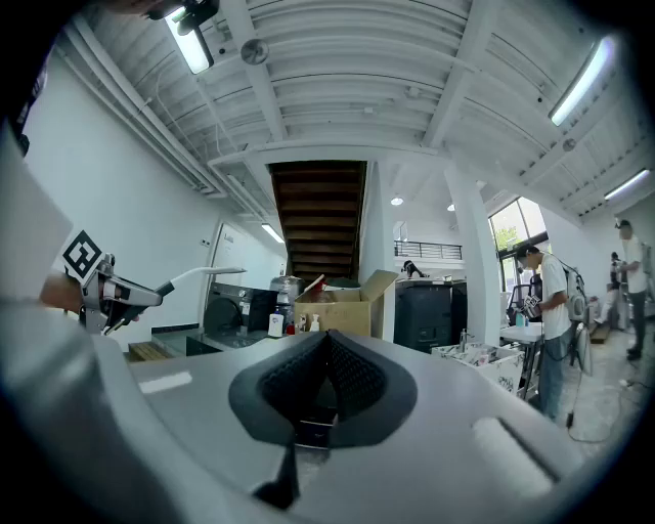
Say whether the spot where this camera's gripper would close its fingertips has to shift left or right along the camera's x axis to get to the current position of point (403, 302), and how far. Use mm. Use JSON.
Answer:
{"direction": "right", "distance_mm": 723}

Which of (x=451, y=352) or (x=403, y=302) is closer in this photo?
(x=451, y=352)

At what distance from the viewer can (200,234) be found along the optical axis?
7.175 ft

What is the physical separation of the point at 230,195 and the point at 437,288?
123.29 inches

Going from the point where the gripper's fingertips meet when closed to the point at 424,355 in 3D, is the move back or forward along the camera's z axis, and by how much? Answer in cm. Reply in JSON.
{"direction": "back", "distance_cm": 3.8}

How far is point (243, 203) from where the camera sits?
8.301 ft

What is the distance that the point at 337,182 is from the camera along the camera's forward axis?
80.00 inches

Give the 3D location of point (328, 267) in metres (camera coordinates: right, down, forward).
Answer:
(-0.001, 0.201, 3.113)

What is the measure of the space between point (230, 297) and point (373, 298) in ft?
4.18

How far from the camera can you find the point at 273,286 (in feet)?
7.26

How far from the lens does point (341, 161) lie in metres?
1.84

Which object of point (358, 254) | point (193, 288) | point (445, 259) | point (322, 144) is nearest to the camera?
point (322, 144)

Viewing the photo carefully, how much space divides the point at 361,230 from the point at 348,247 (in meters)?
0.38

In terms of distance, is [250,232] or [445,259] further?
[445,259]

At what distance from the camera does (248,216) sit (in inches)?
119.91

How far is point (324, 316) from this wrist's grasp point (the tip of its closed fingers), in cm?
95.3

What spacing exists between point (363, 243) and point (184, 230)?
292.4 centimetres

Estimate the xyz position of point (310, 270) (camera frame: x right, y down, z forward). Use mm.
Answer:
(-357, 266, 3141)

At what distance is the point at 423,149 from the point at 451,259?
5.25 m

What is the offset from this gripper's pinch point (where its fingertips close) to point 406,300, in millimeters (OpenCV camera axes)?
(740, 345, 1219)

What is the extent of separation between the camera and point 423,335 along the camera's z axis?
3.828ft

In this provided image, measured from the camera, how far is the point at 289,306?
6.789 feet

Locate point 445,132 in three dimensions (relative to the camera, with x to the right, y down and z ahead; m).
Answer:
(1.236, -1.317, 1.120)

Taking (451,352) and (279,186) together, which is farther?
(279,186)

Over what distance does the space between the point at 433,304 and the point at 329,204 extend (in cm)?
184.4

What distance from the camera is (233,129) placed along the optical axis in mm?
1329

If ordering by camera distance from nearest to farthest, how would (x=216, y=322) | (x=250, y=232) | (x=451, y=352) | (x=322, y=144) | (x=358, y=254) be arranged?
1. (x=451, y=352)
2. (x=216, y=322)
3. (x=322, y=144)
4. (x=358, y=254)
5. (x=250, y=232)
